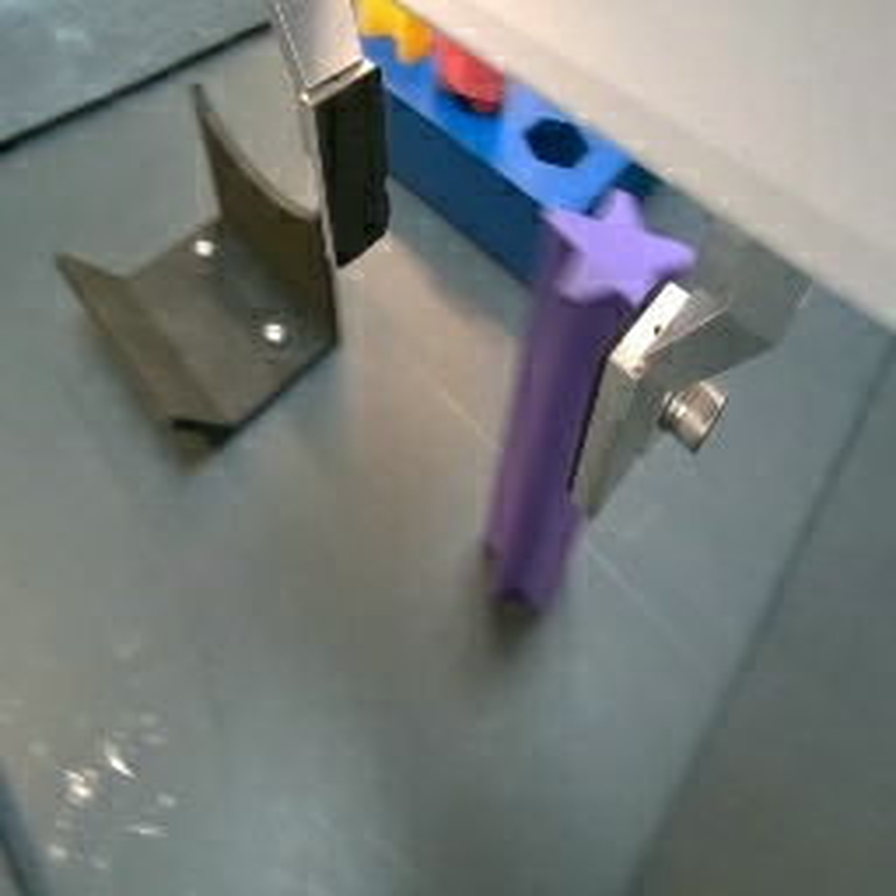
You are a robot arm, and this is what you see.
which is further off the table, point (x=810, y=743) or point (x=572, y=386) It's point (x=572, y=386).
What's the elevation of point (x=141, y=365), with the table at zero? Its height is 3 cm.
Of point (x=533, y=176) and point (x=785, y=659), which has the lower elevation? Point (x=785, y=659) is lower.
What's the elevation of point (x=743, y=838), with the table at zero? It's 3 cm up.
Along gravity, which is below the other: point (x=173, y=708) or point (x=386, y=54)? It's point (x=173, y=708).
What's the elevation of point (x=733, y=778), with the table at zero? It's 2 cm up.
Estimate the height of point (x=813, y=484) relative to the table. Its height is 0 cm.
